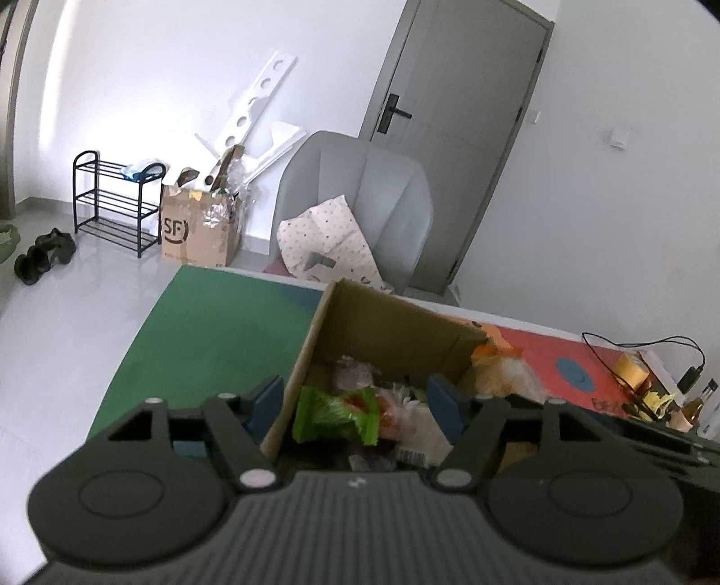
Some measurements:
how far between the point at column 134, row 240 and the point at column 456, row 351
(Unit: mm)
1964 millimeters
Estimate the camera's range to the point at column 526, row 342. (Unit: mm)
531 millimeters
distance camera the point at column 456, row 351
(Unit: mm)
303 millimeters
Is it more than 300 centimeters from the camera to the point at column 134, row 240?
no
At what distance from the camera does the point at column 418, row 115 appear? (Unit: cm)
162.0 centimeters
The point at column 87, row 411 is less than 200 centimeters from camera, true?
yes
